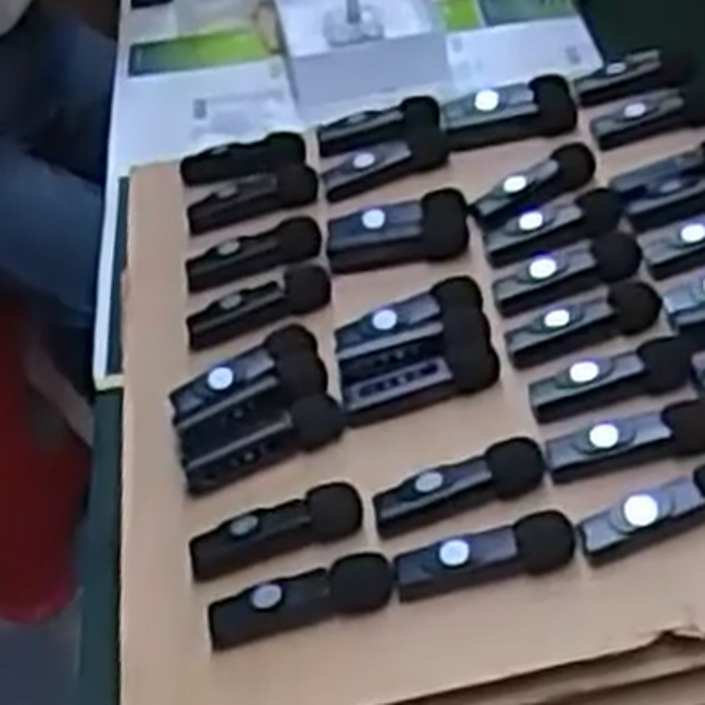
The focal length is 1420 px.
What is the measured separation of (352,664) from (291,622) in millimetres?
29

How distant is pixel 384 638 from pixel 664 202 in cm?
23.6

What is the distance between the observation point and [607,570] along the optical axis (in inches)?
19.78

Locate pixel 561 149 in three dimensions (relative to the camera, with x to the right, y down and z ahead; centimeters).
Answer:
(9.7, -9.4, 65.2)

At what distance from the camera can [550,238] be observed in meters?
0.619

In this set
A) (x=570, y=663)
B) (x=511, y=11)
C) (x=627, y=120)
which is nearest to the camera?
(x=570, y=663)

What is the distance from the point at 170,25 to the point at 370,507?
2.673 feet

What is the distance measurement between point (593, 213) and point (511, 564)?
0.609ft

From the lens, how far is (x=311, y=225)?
663mm

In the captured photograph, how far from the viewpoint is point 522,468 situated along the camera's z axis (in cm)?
52.8

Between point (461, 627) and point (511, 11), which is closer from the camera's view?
point (461, 627)

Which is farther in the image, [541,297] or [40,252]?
[40,252]

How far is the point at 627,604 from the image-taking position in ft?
1.610

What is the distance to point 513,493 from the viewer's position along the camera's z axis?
0.530 meters

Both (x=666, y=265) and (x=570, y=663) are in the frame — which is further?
(x=666, y=265)

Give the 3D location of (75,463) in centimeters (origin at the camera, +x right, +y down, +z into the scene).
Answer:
(-33.1, 13.1, 173.2)

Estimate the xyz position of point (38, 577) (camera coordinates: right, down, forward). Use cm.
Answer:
(-36.6, 26.0, 169.9)

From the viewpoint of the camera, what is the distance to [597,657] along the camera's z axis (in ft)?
1.593

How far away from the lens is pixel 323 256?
2.119ft

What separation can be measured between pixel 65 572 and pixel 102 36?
2.078 ft

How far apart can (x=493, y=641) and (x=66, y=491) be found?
1.292 meters

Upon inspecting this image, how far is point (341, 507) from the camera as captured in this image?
0.536 metres

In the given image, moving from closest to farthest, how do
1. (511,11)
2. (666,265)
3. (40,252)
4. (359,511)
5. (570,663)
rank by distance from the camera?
1. (570,663)
2. (359,511)
3. (666,265)
4. (511,11)
5. (40,252)
